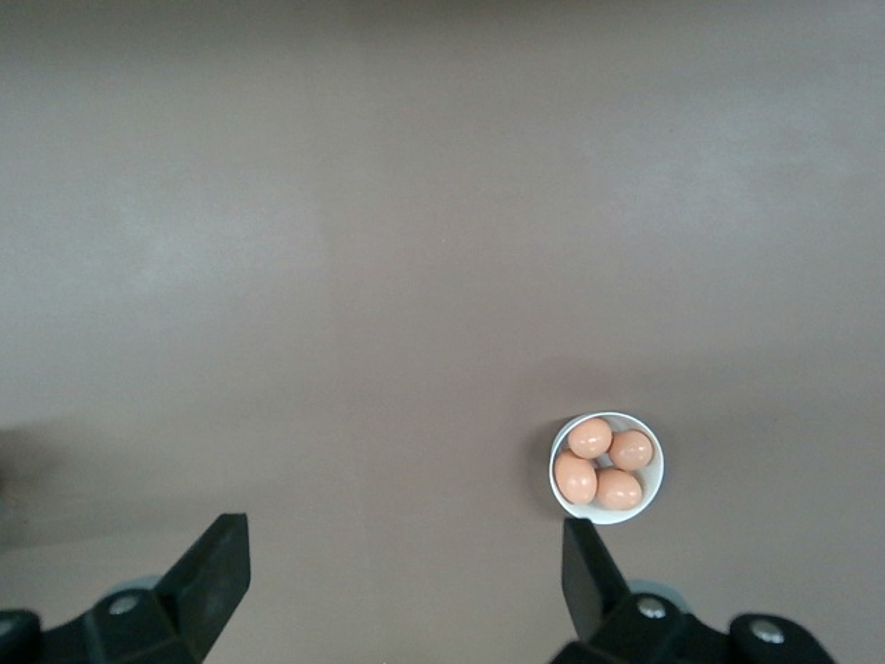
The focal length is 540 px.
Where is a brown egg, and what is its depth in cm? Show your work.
Location: (618, 491)
Edge pixels: (598, 489), (640, 489)
Apparent size = 640 − 598 = 42 px
Real size ≈ 4.3 cm
Distance = focal length × real size / apparent size = 540 × 4.3 / 42 = 55.3 cm
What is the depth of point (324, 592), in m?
0.597
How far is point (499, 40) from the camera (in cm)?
54.4
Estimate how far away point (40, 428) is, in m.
0.571
